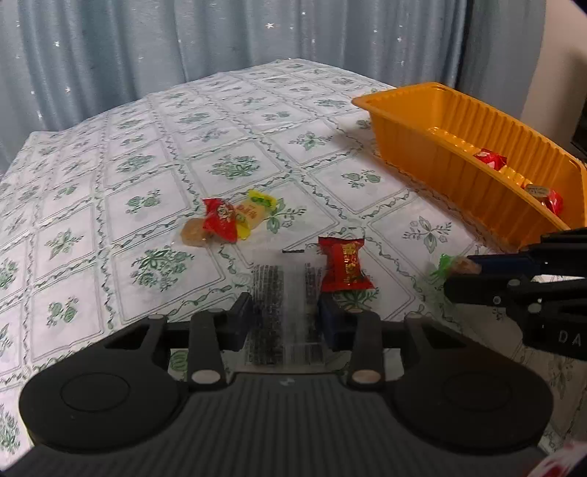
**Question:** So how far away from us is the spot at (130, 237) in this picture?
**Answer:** Looks like 219 millimetres.

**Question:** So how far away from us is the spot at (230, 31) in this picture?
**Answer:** Looks like 599 millimetres.

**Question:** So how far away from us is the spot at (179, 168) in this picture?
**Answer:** Looks like 286 millimetres.

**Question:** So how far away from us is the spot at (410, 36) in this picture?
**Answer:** Looks like 897 millimetres.

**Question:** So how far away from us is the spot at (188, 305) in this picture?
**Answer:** Looks like 175 millimetres.

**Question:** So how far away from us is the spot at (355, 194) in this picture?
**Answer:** Looks like 249 millimetres.

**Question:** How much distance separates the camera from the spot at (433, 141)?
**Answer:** That's 200 millimetres.

